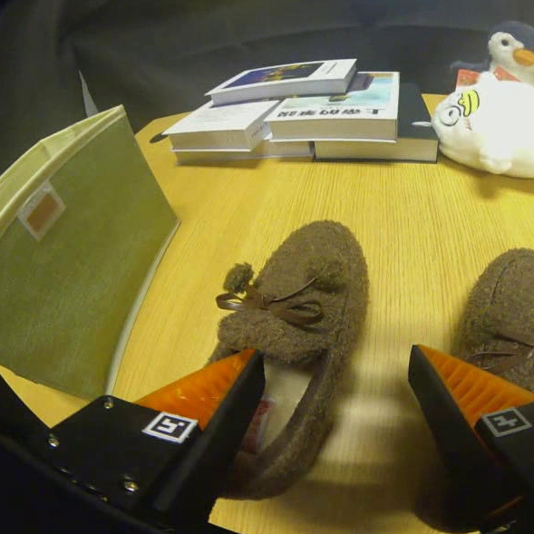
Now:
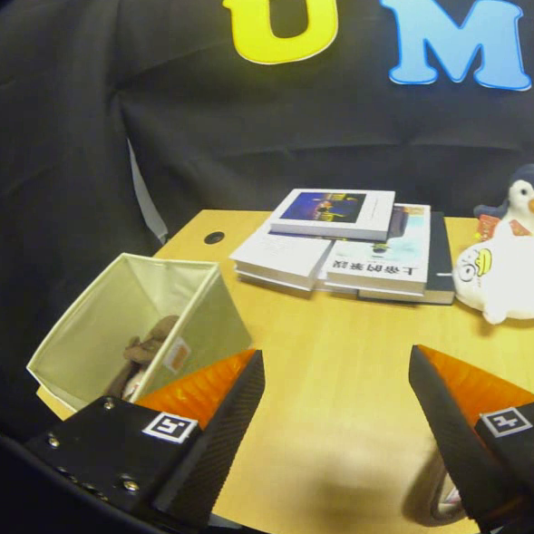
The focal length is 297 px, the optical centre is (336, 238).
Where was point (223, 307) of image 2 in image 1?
[124, 158]
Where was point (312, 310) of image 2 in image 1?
[256, 178]
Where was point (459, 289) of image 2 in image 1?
[443, 137]
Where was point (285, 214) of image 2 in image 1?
[229, 85]
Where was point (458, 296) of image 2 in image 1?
[443, 148]
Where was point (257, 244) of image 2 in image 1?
[196, 117]
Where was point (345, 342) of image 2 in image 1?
[295, 205]
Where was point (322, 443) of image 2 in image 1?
hidden
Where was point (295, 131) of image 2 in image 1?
[247, 25]
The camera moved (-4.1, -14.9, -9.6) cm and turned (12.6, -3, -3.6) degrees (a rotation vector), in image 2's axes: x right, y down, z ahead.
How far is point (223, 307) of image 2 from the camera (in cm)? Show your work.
In image 1: (124, 158)
Lens distortion: too large to triangulate
Estimated depth ≈ 34.9 cm
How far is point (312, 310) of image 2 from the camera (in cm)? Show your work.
In image 1: (256, 178)
Lens distortion: too large to triangulate
Estimated depth ≈ 47.5 cm
